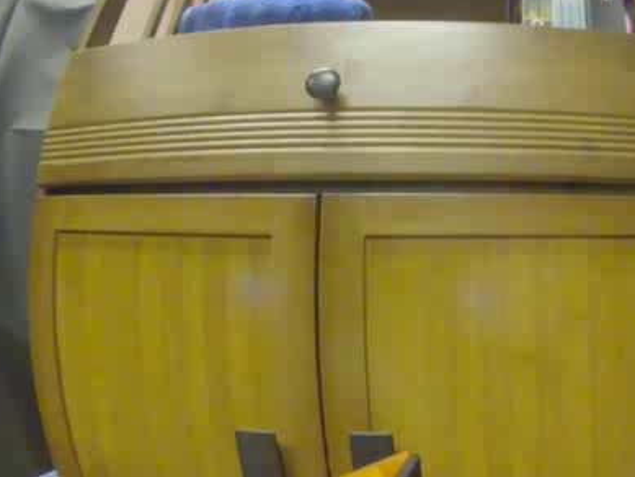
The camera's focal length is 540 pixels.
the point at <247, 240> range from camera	15.4 in
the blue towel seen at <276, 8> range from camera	17.4 in
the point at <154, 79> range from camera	16.5 in
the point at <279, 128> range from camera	15.3 in
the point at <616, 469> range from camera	12.0 in
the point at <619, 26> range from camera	16.6 in
